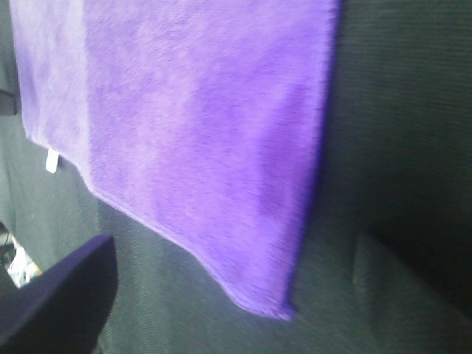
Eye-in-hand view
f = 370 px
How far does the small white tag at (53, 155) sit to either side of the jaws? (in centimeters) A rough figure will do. left 14 centimeters
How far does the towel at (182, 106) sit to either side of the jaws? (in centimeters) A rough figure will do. left 2 centimeters
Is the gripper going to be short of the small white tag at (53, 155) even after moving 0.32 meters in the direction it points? no
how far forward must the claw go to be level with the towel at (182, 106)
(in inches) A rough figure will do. approximately 2 inches
